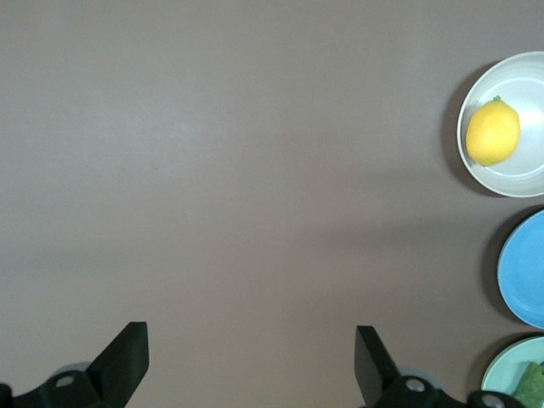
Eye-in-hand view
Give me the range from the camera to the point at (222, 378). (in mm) around 580 millimetres
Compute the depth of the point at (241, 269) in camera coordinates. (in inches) around 21.7 inches
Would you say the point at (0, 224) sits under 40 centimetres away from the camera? no
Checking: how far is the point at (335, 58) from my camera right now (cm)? around 50.2 centimetres
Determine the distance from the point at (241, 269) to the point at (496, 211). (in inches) around 15.8 inches
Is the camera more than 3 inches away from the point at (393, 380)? yes
